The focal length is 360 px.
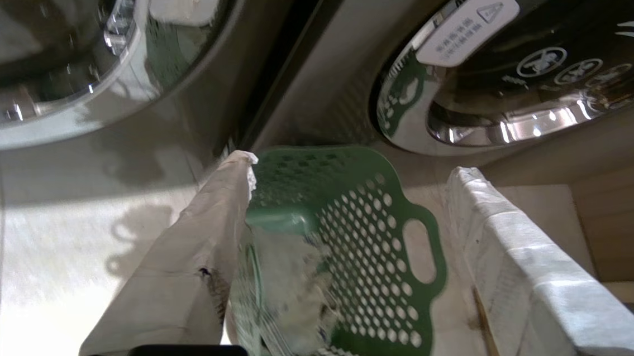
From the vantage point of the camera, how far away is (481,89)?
516 mm

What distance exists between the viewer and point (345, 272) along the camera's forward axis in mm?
716

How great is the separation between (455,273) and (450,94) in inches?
25.86

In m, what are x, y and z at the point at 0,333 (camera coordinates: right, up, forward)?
(-0.523, -0.259, 0.588)

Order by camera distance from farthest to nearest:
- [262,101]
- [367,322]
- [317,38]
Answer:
1. [367,322]
2. [262,101]
3. [317,38]

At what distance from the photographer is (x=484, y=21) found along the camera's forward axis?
0.348 metres

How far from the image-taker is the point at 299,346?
67.9 cm

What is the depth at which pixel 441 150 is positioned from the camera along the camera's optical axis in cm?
67.1

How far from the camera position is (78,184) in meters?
0.546

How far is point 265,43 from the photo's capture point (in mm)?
387

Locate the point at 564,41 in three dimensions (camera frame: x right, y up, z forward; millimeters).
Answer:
(293, 163, 431)

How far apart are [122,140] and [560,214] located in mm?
1307

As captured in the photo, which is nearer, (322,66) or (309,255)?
(322,66)

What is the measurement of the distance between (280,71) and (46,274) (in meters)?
0.575

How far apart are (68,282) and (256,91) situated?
1.672 ft

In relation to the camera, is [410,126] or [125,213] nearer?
[410,126]

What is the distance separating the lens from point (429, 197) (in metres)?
1.052
